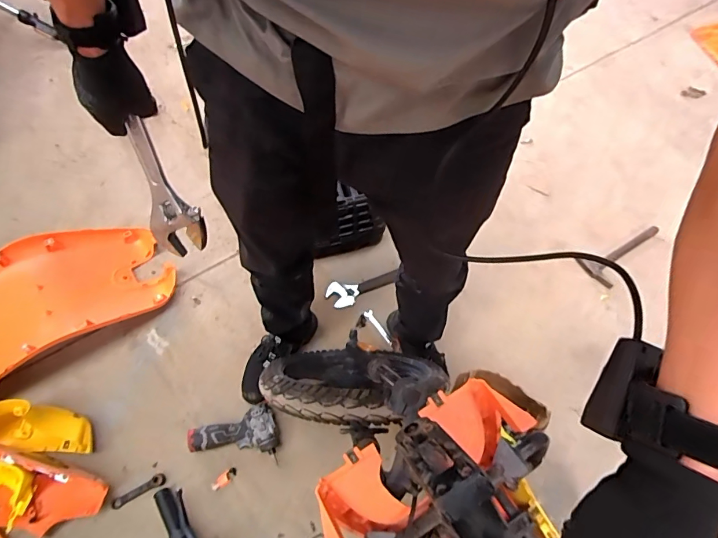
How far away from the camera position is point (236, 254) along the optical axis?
3.920 ft

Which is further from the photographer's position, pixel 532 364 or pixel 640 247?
pixel 640 247

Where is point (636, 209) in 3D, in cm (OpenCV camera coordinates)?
(83.7, -18.4, 138.5)

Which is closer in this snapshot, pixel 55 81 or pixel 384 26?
pixel 384 26

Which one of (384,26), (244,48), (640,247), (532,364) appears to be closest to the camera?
(384,26)

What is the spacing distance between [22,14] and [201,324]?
136.1 cm

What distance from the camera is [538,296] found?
124.6 cm

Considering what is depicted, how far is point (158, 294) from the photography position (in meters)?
1.069

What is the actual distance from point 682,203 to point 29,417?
6.014 ft

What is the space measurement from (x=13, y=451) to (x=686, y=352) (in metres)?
1.200

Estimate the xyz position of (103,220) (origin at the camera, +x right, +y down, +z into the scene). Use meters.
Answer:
(-0.762, -0.144, 1.186)

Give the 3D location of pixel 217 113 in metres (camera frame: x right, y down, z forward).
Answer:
(-0.155, -0.170, 0.446)

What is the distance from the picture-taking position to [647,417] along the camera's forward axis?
10.28 inches

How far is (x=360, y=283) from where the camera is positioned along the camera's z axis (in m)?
1.199

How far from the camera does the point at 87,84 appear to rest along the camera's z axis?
45.6 cm

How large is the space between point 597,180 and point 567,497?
964 mm

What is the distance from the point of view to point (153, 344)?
1.072 metres

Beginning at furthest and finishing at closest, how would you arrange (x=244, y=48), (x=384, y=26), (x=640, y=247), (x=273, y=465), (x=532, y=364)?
(x=640, y=247)
(x=532, y=364)
(x=273, y=465)
(x=244, y=48)
(x=384, y=26)

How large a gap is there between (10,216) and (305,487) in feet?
3.875

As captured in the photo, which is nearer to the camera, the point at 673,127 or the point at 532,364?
the point at 532,364

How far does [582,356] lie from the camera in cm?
116.6

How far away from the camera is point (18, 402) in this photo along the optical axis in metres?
0.917

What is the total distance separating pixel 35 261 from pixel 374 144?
3.461ft
